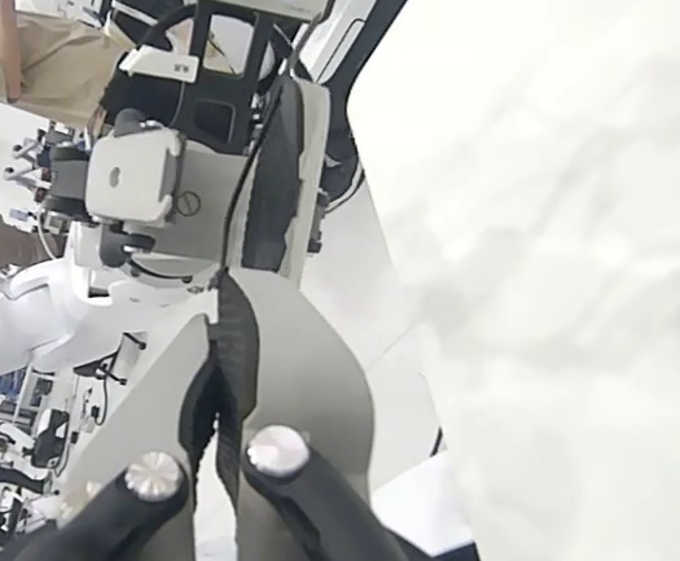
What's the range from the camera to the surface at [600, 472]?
26.3 cm.
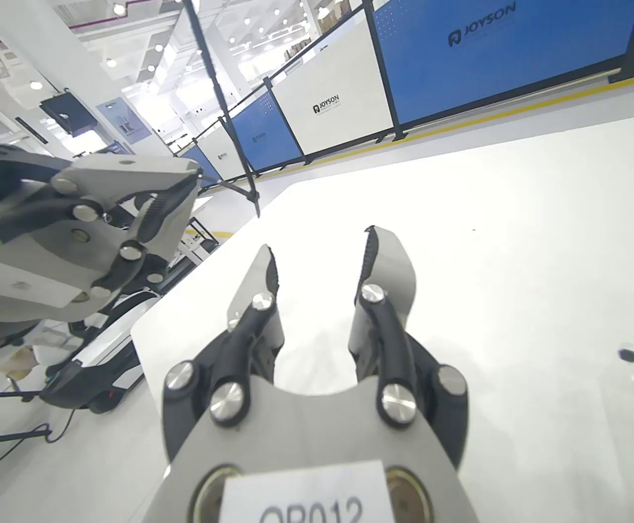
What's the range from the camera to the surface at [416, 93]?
202.6 cm.
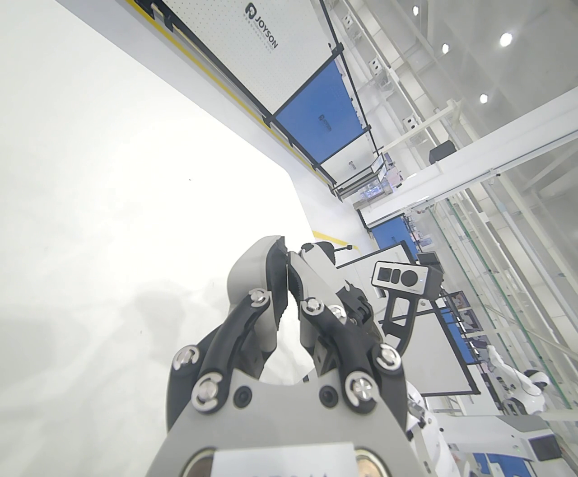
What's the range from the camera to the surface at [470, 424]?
246.5 cm.
